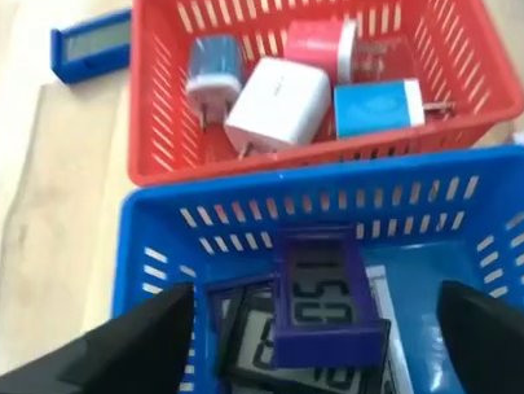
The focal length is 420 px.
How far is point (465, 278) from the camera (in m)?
0.184
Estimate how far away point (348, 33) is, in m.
0.206
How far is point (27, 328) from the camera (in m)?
0.208
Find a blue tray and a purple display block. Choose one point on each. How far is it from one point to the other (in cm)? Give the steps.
Blue tray: at (453, 213), depth ~ 17.5 cm
Purple display block: at (330, 328), depth ~ 13.4 cm
Offset across the image ~ 6.8 cm
Depth offset = 17.5 - 13.4 = 4.1 cm
Straight-line distance = sqrt(offset across the image**2 + depth offset**2) = sqrt(6.8**2 + 4.1**2) = 7.9 cm
